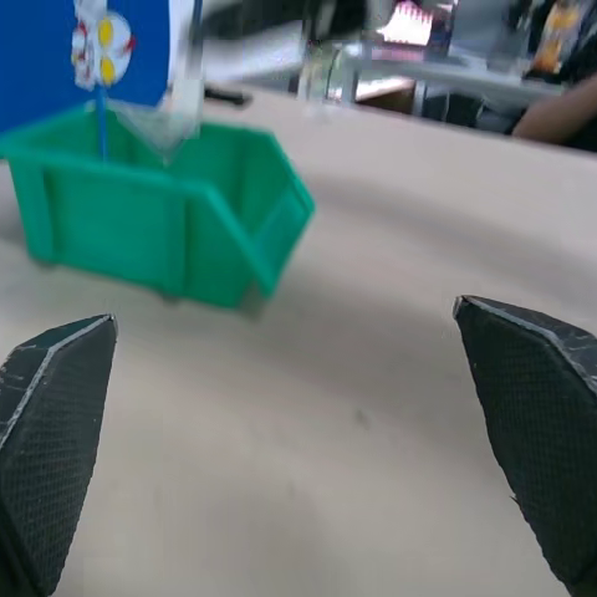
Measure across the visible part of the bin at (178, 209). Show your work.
Actual size ~ 18.0 cm
Edges: (15, 186), (304, 227)
Size in pixels = sqrt((304 - 15)**2 + (227 - 186)**2) = 292 px
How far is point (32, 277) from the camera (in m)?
0.303
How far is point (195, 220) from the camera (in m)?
0.255
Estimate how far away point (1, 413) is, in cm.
6.3
